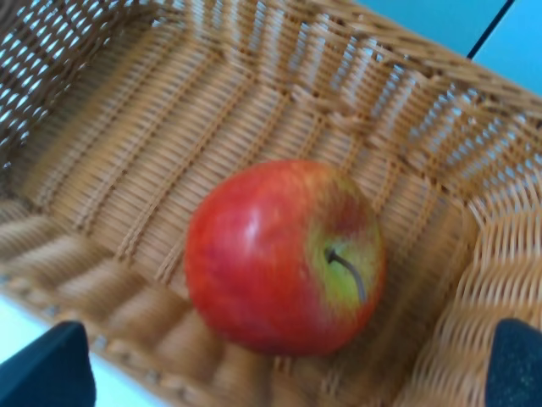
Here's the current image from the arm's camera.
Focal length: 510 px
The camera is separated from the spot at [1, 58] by 268 mm.
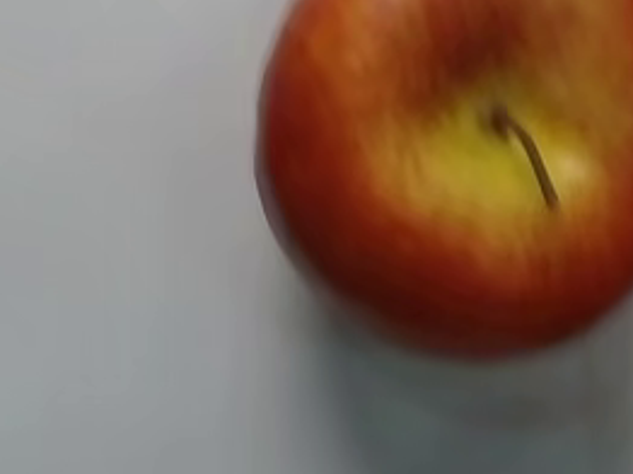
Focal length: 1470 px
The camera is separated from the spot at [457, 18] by 238 mm.
